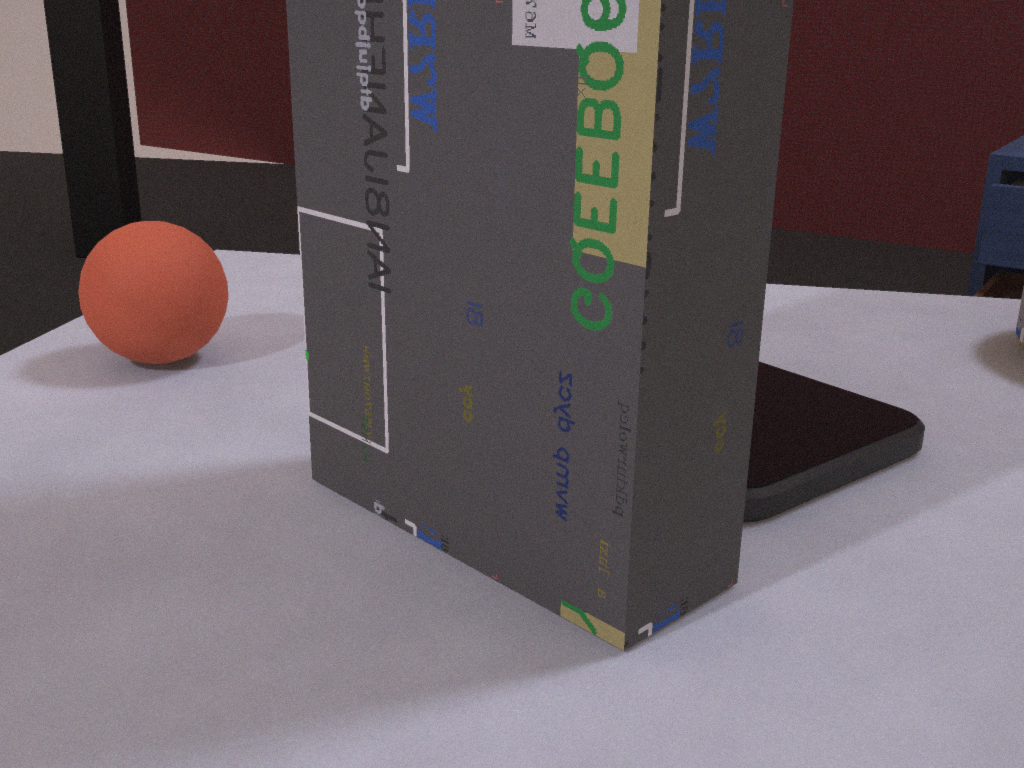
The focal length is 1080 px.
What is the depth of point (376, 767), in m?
0.161
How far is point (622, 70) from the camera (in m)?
0.160
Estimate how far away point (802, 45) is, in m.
3.398
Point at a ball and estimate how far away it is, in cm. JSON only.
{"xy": [153, 292], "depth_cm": 30.6}
